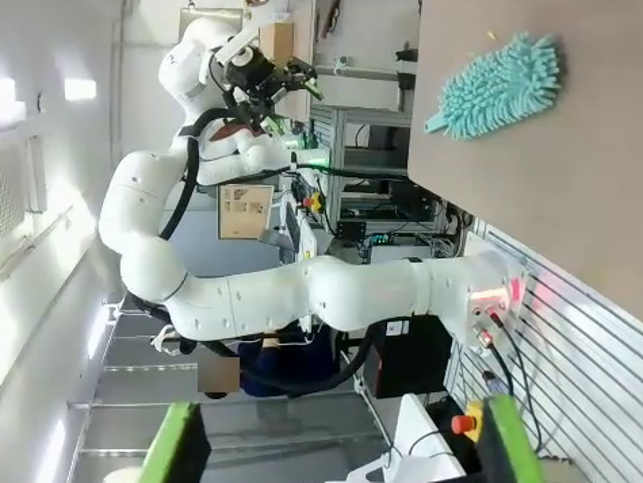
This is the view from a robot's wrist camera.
Q1. What's the camera's distance to point (84, 284)?
A1. about 4.591 meters

Q2. Compare the depth of point (385, 420) and point (417, 227). Which is farther?
A2. point (385, 420)

Q3. Less than 2 meters from the camera: is that where point (459, 135) is? Reply YES or NO.
A3. YES

Q4. How much farther off is point (546, 102) than point (619, 75)?
A4. about 0.109 meters

Q5. How far are point (417, 227) and point (546, 102) from each other?
A5. about 1.961 meters

Q6. Estimate the true distance between point (84, 284) and point (385, 420).
A6. about 3.272 meters

